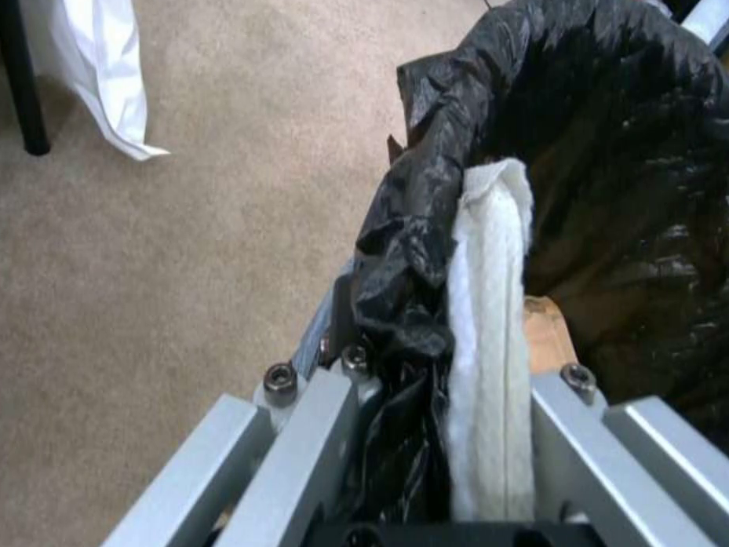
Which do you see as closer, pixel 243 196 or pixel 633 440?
pixel 633 440

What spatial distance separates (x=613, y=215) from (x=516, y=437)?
0.480ft

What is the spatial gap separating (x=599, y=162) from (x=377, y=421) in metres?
0.154

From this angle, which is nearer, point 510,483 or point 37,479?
point 510,483

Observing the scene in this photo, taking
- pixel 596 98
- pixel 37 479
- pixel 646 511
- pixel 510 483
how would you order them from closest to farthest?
pixel 646 511, pixel 510 483, pixel 596 98, pixel 37 479

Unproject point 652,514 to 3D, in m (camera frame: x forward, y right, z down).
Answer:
(0.060, 0.045, 0.028)

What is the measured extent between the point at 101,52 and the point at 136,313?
239 mm

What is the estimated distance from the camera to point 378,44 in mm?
1018

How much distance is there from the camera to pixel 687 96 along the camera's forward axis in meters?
0.153

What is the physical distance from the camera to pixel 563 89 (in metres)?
0.156

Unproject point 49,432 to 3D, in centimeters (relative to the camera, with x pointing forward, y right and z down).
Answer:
(38.1, -31.4, 11.9)

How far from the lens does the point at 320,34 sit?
923mm

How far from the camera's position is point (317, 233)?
0.639 metres

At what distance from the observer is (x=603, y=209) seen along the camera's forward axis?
19.1 centimetres

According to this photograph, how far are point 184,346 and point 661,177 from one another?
1.559ft

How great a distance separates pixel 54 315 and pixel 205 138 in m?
0.298

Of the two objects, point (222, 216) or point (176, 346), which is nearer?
point (176, 346)

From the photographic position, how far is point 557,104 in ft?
0.526

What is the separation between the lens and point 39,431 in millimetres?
379

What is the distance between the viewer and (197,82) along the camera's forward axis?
0.680 m

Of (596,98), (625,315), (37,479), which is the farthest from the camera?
(37,479)

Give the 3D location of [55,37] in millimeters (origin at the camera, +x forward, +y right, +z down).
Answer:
(456, -370, -212)

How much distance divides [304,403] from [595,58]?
0.489 ft
